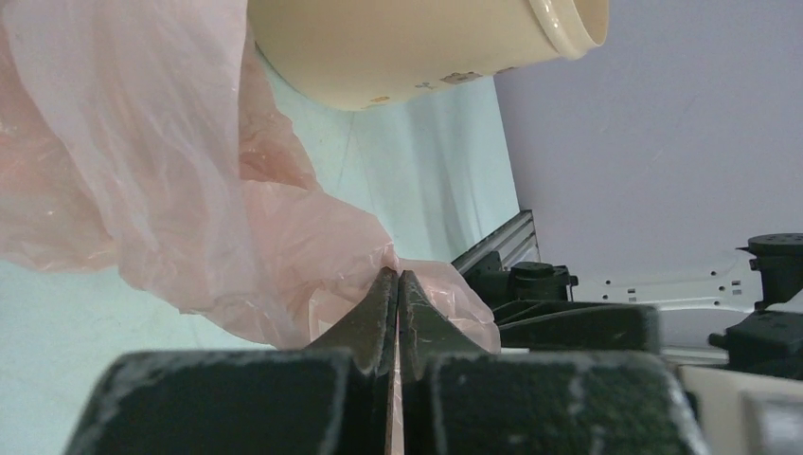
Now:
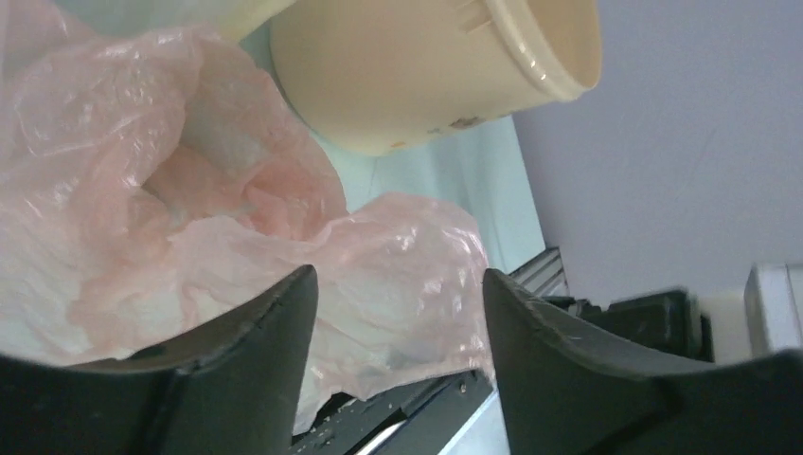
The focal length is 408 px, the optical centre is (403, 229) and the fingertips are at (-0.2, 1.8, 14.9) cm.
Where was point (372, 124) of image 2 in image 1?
[354, 75]
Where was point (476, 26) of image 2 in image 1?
out of view
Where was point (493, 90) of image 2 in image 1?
[497, 43]
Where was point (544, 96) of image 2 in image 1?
[551, 50]
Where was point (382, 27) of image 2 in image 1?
out of view
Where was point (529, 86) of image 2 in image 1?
[539, 39]
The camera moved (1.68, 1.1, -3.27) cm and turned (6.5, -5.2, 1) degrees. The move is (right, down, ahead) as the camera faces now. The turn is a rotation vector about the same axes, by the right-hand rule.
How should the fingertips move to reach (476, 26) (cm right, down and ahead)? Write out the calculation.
Same point in image 1: out of view, so can't triangulate
Depth by eye ≈ 26.3 cm
Right of the camera = (x − centre x) × depth / focal length = (476 − 403) × 26.3 / 408 = 4.7 cm
Down from the camera = (y − centre y) × depth / focal length = (26 − 229) × 26.3 / 408 = -13.1 cm
Offset = (right, down, depth) − fingertips = (4.7, -13.1, 26.3) − (-0.2, 1.8, 14.9) = (4.9, -14.9, 11.4) cm
Would the fingertips close on that exact spot? no
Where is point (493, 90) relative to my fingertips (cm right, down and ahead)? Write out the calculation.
Same point in image 1: (497, 43)
Lens distortion: small
With the camera's turn undone = (497, 43) rotated by (-6.5, 5.2, -1) degrees = (529, 91)
Shift in x = 529 − 493 = 36 px
Pixels from centre = 529 − 403 = 126 px
Depth = (focal length × move right − pixels from centre × move ahead) / shift = (408 × 1.68 − 126 × (-3.27)) / 36 = (685.44 − (-412.02)) / 36 = 1097.46 / 36 = 30.5 cm
Right of the camera = (x − centre x) × depth / focal length = (493 − 403) × 30.5 / 408 = 6.7 cm
Down from the camera = (y − centre y) × depth / focal length = (90 − 229) × 30.5 / 408 = -10.4 cm
Offset = (right, down, depth) − fingertips = (6.7, -10.4, 30.5) − (-0.2, 1.8, 14.9) = (6.9, -12.2, 15.6) cm
Would the fingertips close on that exact spot? no
